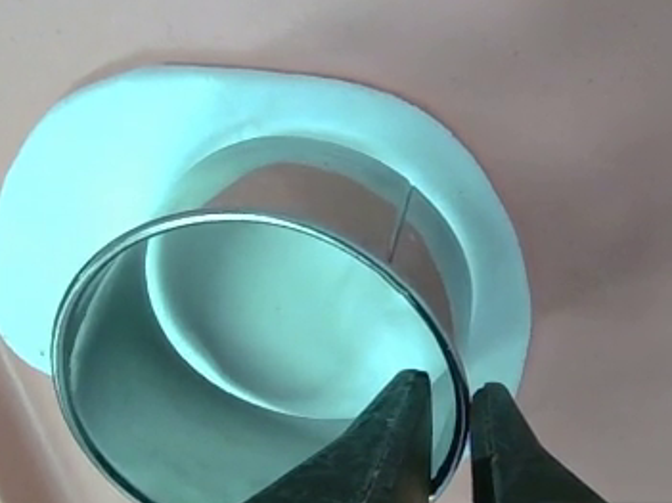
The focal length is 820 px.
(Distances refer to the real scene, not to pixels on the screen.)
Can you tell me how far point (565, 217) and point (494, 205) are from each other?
0.014 m

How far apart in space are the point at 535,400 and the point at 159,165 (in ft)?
0.297

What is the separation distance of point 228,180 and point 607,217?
73 mm

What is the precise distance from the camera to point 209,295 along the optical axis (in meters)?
0.179

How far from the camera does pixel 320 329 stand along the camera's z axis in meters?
0.179

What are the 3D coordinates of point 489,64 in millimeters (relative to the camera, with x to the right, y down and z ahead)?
(28, -34, 150)

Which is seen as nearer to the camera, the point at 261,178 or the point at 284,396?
the point at 261,178

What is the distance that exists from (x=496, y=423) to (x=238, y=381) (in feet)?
0.271

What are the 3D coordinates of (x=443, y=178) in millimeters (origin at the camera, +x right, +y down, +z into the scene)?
(21, -14, 157)

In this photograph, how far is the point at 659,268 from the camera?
0.155m

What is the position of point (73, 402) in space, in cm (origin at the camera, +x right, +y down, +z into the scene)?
(-4.6, 2.7, 15.5)

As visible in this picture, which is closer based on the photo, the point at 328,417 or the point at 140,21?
the point at 140,21

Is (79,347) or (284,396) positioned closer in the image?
(79,347)

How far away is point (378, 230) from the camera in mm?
151

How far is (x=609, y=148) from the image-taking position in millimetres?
149

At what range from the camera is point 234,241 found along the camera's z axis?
17.3 centimetres

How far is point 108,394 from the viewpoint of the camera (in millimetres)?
163

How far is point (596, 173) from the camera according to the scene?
15.1 cm

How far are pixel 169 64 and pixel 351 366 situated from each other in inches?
2.79

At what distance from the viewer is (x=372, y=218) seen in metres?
0.153

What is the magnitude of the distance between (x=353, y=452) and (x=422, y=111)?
0.073m
